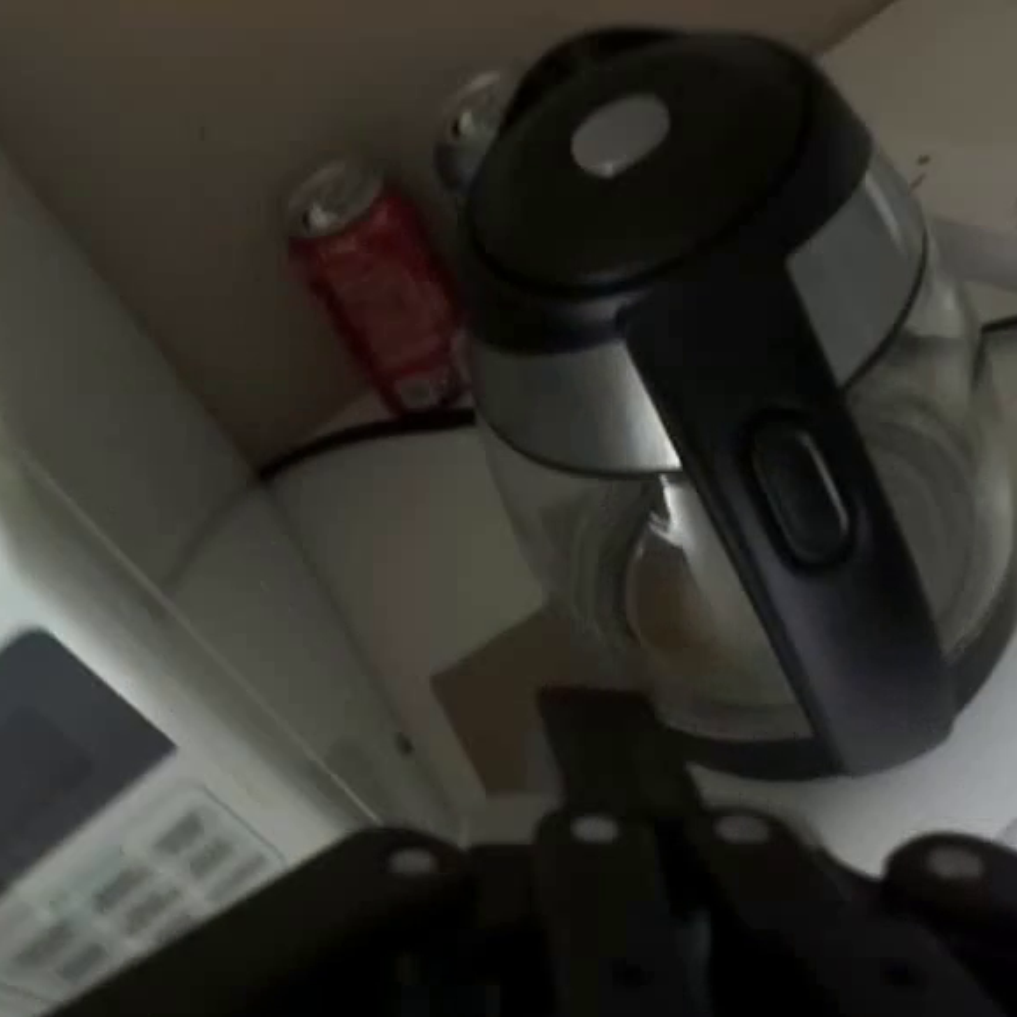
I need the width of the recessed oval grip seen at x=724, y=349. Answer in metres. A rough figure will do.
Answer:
0.04
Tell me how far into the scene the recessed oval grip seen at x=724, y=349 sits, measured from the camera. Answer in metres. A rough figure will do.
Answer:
0.30
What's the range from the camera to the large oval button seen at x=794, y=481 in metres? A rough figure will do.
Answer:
0.30
